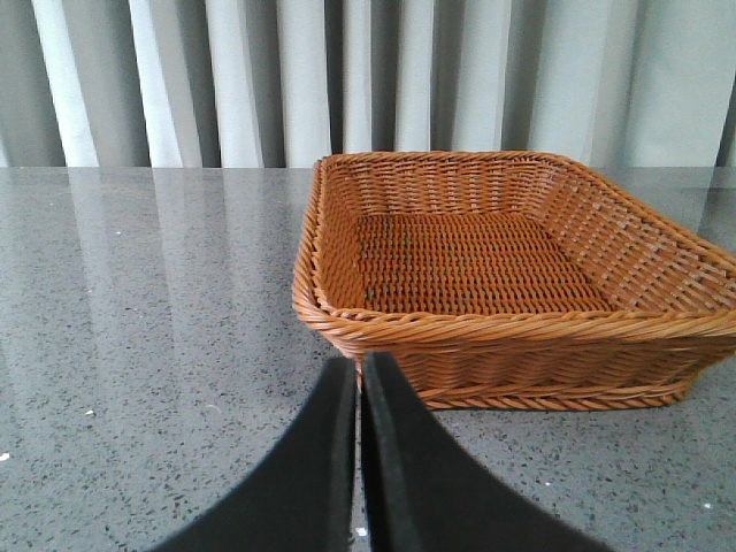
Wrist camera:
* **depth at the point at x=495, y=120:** 74.9 cm
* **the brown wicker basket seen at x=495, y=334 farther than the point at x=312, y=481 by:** 18.3 cm
